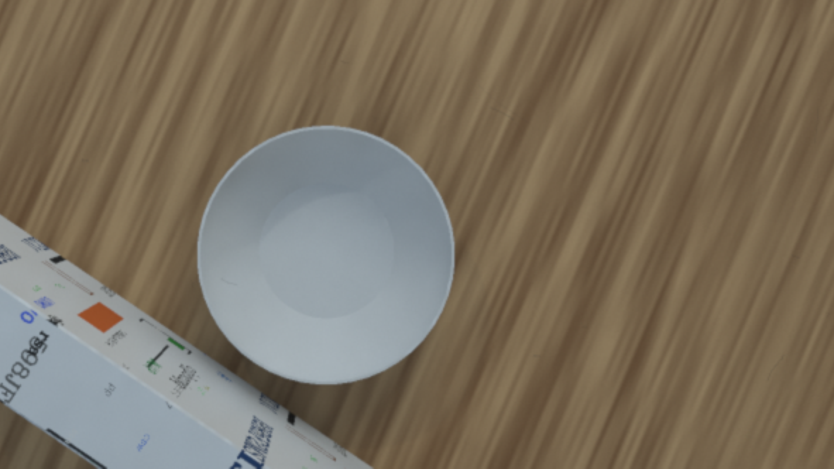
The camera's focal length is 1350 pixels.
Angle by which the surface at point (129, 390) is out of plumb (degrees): 90
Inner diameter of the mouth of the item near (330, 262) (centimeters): 8.8
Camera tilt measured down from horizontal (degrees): 86
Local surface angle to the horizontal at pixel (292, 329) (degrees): 41
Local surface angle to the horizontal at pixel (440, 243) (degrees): 57
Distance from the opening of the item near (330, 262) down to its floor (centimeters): 2.2
